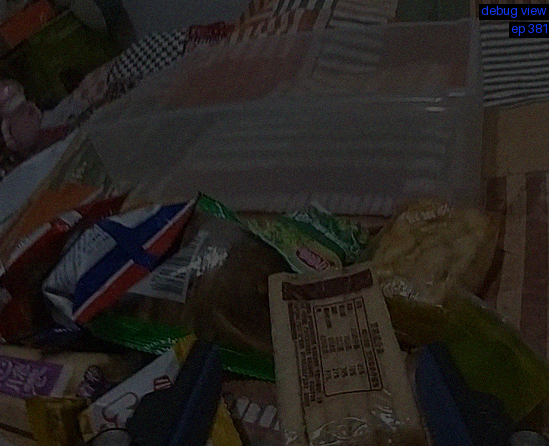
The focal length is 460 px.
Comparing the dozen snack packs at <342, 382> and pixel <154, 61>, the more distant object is pixel <154, 61>.
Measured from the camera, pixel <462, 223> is 197 mm away.
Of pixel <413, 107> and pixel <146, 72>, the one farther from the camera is pixel <146, 72>.
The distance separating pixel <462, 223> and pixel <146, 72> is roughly 1060 mm.
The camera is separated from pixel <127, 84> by 1108 mm.
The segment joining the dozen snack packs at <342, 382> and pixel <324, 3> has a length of 611 mm.
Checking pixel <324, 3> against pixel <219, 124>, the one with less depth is pixel <219, 124>.
